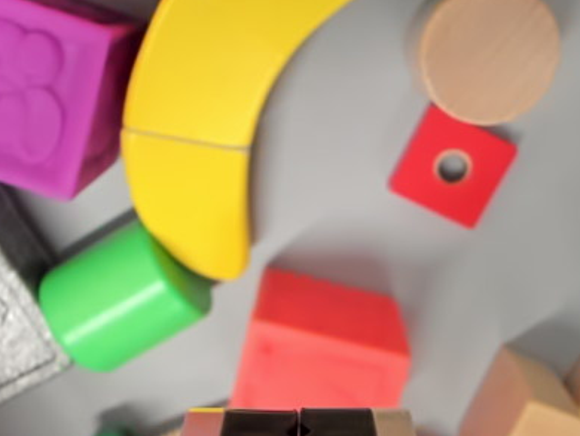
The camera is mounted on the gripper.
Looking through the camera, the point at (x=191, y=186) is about 9.8 in away.
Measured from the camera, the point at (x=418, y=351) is 11.6 in away.
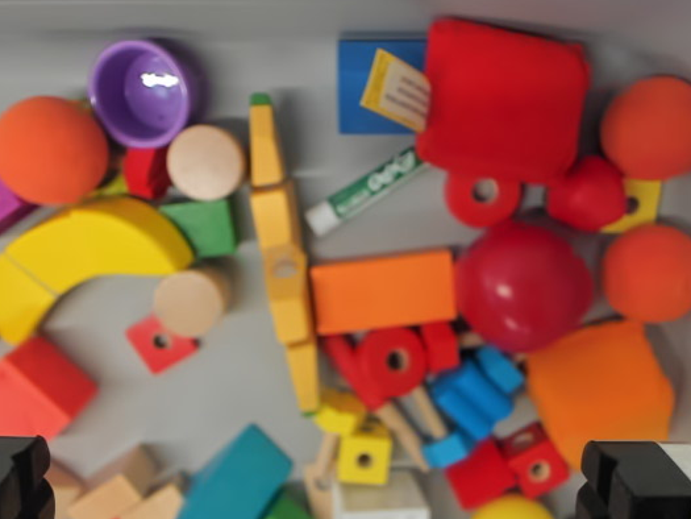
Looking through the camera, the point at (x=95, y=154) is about 14.6 in away.
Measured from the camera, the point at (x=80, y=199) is 15.9 in away.
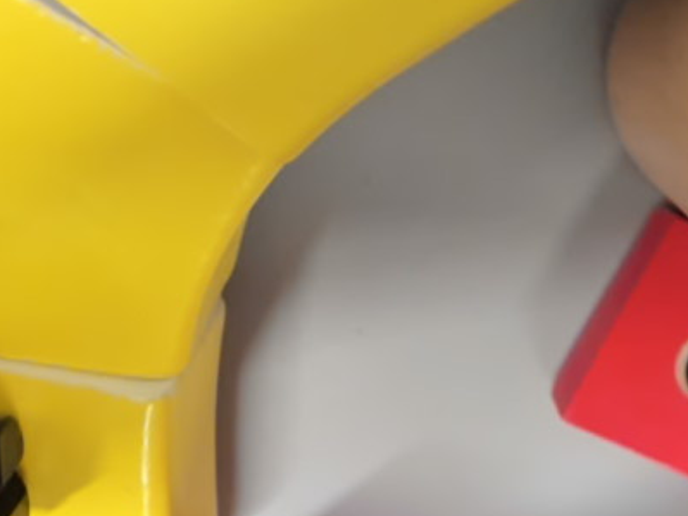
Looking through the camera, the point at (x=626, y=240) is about 5.0 in away.
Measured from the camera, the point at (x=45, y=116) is 3.3 in away.
